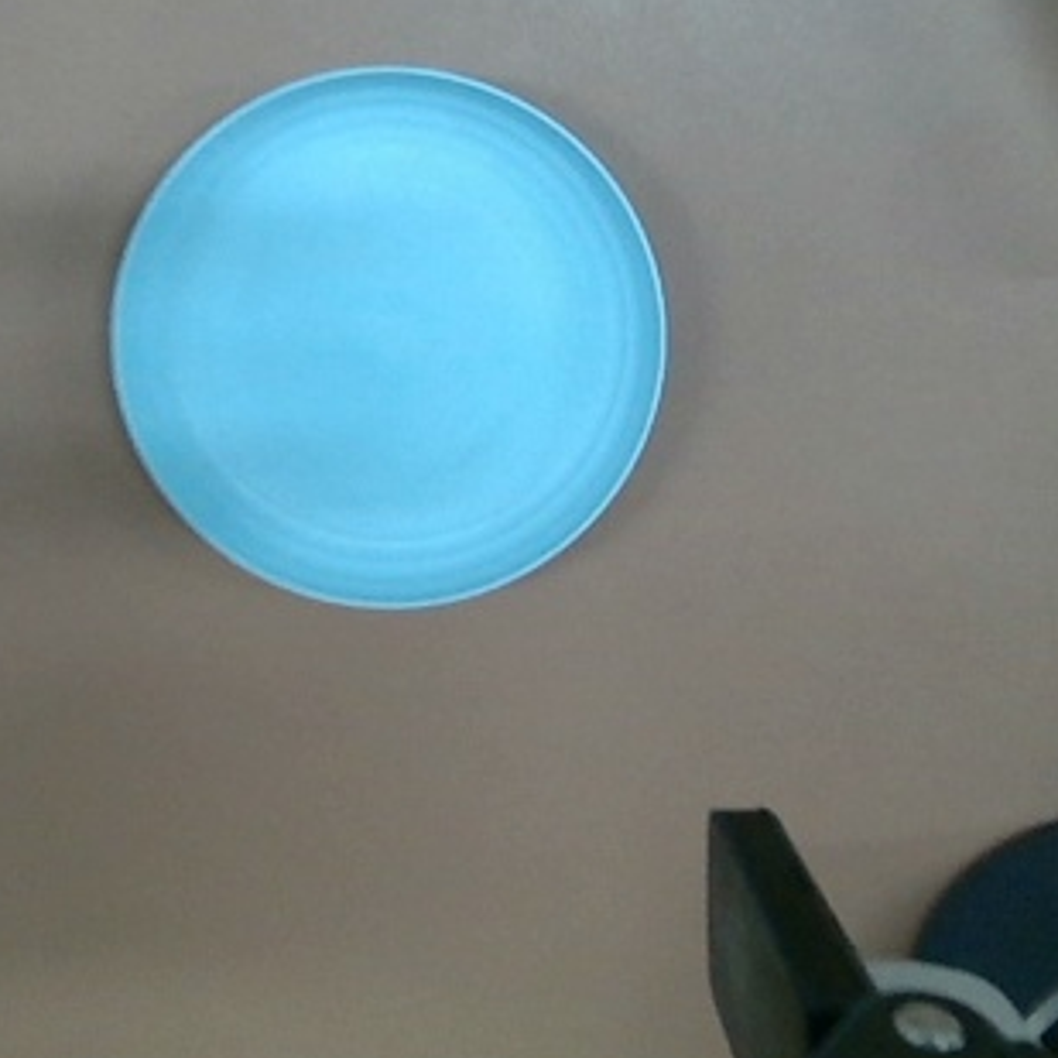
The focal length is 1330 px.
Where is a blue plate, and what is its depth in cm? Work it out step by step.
Location: (388, 316)
Endpoints: (114, 338), (662, 338)
Size in pixels = 662 - 114 = 548 px
Actual size ≈ 20.1 cm
Distance from the camera = focal length · actual size / size in pixels = 1330 · 20.1 / 548 = 48.8 cm
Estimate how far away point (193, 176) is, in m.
0.479
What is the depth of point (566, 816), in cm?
53.8
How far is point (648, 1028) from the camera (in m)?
0.557
